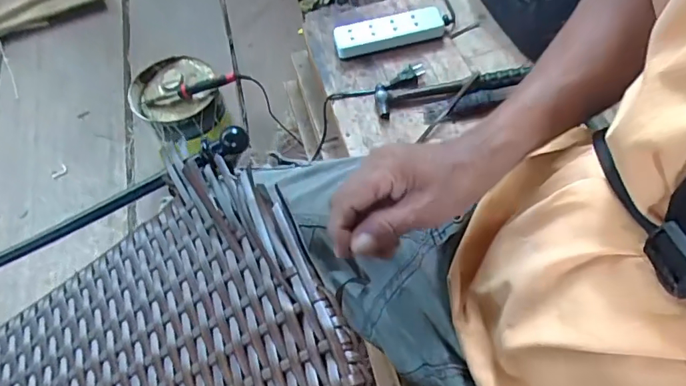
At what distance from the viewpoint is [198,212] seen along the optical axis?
372 mm

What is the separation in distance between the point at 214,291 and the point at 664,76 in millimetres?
296

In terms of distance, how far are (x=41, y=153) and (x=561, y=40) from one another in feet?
3.654

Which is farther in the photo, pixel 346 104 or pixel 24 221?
pixel 24 221

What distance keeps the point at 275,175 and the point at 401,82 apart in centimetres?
34.3

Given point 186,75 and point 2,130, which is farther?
point 2,130

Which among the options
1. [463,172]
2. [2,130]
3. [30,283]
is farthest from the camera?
[2,130]

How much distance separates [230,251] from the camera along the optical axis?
0.343 m

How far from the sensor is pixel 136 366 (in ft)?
1.097

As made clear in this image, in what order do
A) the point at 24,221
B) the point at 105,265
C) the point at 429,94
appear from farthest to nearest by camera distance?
the point at 24,221, the point at 429,94, the point at 105,265

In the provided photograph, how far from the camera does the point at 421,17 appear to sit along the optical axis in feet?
2.373

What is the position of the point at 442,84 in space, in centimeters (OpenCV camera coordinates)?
(14.4, -15.8, 68.3)

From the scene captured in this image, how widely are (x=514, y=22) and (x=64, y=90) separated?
3.365ft

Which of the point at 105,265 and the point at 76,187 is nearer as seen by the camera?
the point at 105,265

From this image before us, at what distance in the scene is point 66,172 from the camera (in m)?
1.037

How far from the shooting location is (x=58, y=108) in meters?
1.115

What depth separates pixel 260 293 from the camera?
1.052 ft

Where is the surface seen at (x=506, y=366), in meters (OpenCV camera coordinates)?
(0.113, 0.120, 0.326)

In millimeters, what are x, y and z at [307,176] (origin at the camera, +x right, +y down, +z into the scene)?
(-31, -15, 411)

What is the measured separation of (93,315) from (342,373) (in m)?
0.213

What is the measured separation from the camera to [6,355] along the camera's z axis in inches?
14.76

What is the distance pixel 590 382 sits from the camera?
10.68 inches

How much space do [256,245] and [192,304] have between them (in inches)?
2.47
